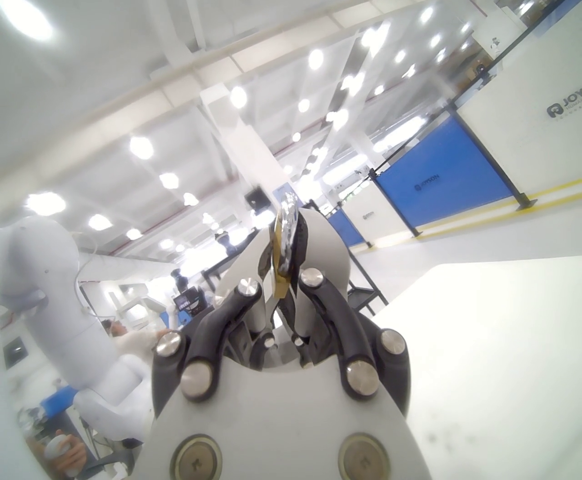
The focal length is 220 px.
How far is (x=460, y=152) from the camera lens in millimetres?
2043

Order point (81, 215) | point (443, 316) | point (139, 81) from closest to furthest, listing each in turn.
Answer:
1. point (443, 316)
2. point (139, 81)
3. point (81, 215)

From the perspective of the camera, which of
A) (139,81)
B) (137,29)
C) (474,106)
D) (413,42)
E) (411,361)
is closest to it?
(411,361)

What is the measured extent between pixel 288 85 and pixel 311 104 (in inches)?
35.64

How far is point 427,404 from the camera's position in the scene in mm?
293

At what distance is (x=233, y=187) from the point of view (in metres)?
5.778

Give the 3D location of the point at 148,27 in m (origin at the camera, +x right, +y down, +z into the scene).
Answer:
(-1.671, -2.448, 2.418)

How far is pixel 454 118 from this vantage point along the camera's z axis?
1914 mm

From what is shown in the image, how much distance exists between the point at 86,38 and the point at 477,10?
7567 mm

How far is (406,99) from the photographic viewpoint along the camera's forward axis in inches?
226.64

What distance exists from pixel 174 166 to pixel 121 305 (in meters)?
3.271

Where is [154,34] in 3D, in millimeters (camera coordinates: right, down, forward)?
(-1650, -2439, 2515)

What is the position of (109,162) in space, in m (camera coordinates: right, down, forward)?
(-2.828, -1.101, 3.332)

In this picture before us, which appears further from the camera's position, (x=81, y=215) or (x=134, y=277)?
(x=134, y=277)

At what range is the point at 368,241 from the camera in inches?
173.11

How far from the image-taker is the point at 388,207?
3.343 m

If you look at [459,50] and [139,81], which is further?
[459,50]

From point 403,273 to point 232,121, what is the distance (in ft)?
10.472

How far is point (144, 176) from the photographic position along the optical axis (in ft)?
13.030

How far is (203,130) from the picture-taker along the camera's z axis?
12.791 feet

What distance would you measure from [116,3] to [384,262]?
14.790 feet

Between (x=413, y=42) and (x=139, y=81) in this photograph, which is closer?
(x=139, y=81)

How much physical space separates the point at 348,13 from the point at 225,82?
2.362m
